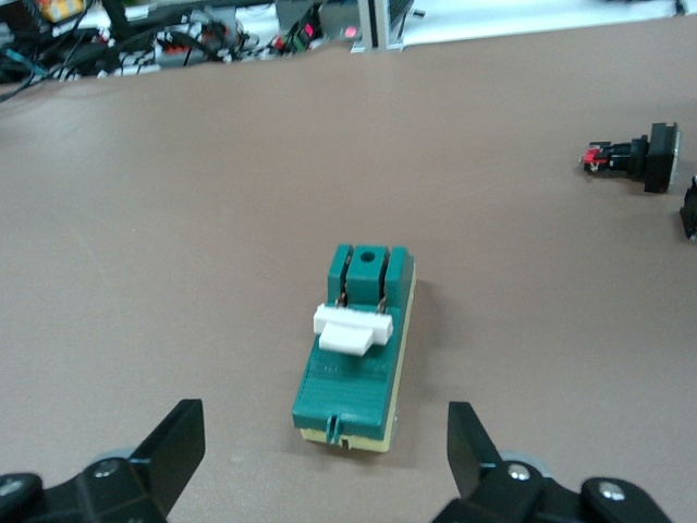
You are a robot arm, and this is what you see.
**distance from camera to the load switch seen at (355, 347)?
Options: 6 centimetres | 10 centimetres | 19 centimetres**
19 centimetres

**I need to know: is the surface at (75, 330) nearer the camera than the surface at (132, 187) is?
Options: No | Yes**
Yes

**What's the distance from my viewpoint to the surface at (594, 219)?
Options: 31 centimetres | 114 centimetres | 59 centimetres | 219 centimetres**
31 centimetres

